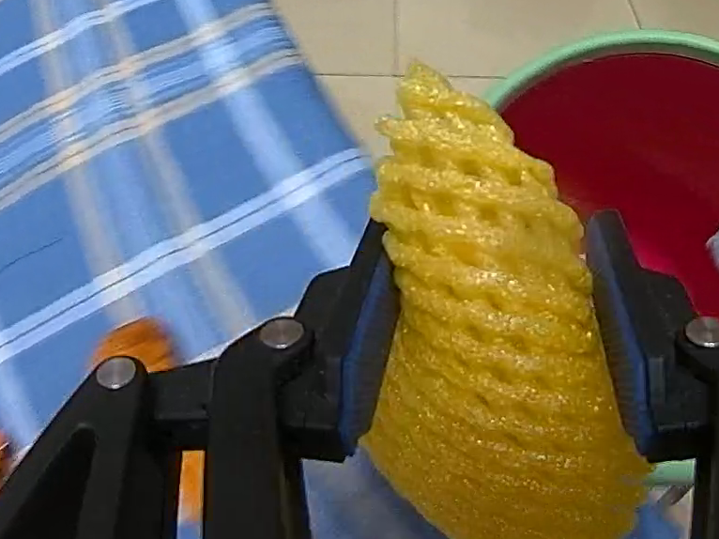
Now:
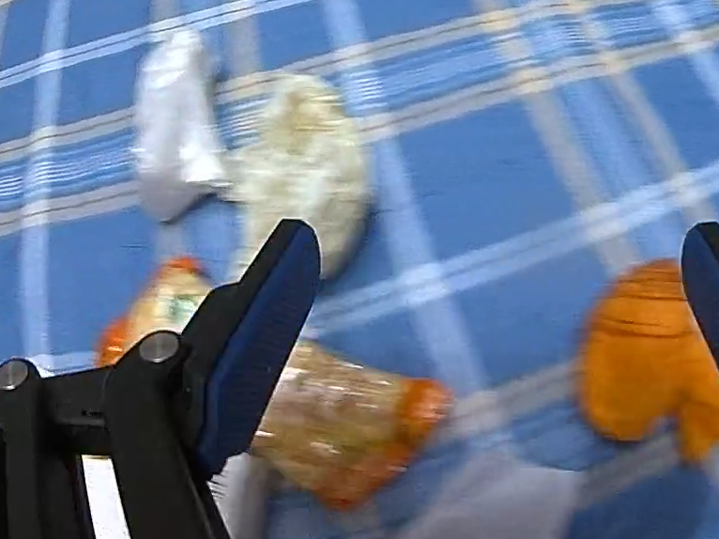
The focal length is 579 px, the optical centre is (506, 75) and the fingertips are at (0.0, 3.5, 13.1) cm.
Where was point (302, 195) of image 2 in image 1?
out of view
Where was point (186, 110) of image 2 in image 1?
out of view
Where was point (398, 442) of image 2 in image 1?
out of view
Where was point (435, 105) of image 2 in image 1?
[6, 191]
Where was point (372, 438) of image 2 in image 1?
out of view
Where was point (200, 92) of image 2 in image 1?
out of view
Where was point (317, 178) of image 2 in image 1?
out of view
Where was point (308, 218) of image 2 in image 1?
out of view
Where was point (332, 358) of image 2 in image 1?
out of view
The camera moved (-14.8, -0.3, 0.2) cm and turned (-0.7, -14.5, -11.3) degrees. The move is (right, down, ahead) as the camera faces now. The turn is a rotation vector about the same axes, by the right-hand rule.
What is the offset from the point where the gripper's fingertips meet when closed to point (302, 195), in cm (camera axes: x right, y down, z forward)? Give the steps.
Match in image 1: out of view, so can't triangulate
Depth by eye ≈ 15.2 cm
Right of the camera ≈ -5.7 cm
Down from the camera ≈ 3.3 cm
Offset = (right, down, depth) - fingertips = (-5.7, 3.3, 15.2) - (0.0, 3.5, 13.1) = (-5.7, -0.2, 2.1) cm
Between the fingers? no
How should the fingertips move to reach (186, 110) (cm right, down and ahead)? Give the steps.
Match in image 1: out of view, so can't triangulate
Depth by eye ≈ 18.7 cm
Right of the camera ≈ -11.7 cm
Down from the camera ≈ 1.3 cm
Offset = (right, down, depth) - fingertips = (-11.7, 1.3, 18.7) - (0.0, 3.5, 13.1) = (-11.7, -2.2, 5.6) cm
Between the fingers? no
